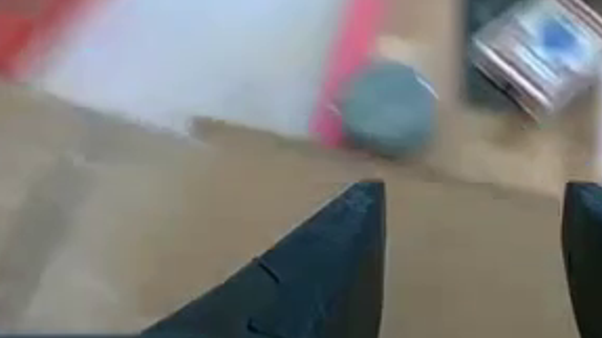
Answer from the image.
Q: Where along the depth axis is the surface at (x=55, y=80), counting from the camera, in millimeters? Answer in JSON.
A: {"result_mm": 523}
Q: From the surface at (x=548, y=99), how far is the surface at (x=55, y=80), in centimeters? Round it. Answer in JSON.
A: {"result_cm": 35}
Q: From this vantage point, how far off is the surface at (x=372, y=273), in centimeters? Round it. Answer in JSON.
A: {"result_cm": 9}
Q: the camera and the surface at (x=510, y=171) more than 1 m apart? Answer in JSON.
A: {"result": false}
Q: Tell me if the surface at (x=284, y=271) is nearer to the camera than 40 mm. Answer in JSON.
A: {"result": false}
